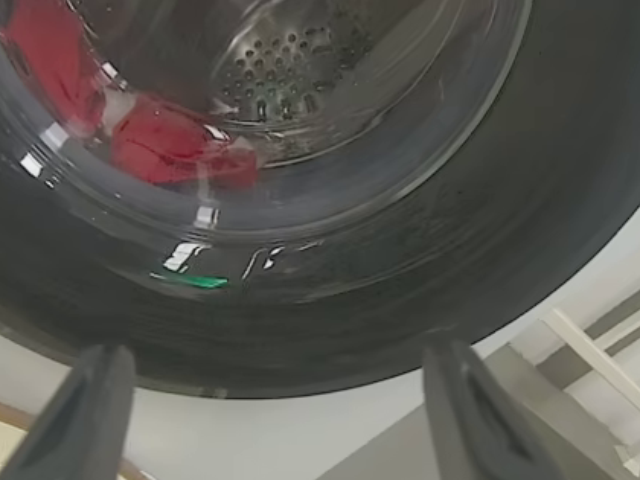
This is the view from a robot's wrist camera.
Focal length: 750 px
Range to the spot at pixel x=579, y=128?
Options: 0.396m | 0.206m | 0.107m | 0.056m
0.396m

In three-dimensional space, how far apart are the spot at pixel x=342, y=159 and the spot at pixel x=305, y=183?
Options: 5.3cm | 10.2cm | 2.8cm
2.8cm

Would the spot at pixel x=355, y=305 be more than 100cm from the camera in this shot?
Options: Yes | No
No

